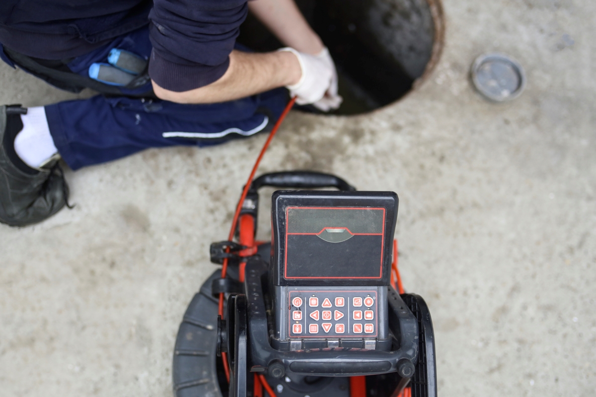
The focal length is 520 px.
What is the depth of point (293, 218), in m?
0.69
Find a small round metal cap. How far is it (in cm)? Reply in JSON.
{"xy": [498, 77], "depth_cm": 117.8}
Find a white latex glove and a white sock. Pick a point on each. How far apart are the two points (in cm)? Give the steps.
White latex glove: pixel (333, 89), depth ≈ 112.1 cm
White sock: pixel (35, 139), depth ≈ 93.9 cm
Gap in the image plane ≈ 56.7 cm
Depth gap = 112.1 − 93.9 = 18.2 cm
Total distance = √(gap in the image plane² + depth gap²) = √(56.7² + 18.2²) = 59.5 cm
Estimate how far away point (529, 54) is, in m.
1.21
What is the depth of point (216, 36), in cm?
73.6
